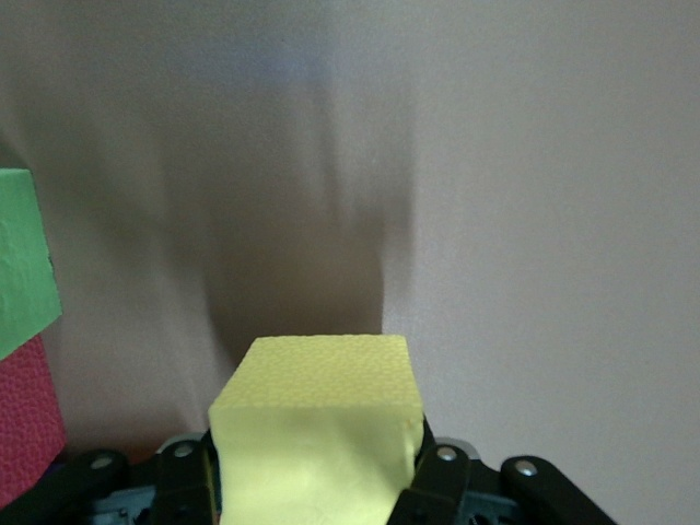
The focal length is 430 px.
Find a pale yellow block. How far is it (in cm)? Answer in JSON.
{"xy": [317, 416], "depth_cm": 11.5}
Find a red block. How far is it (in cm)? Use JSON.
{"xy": [33, 434], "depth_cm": 17.5}
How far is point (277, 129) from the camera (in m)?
0.162
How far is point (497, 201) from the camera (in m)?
0.181
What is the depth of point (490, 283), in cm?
19.3
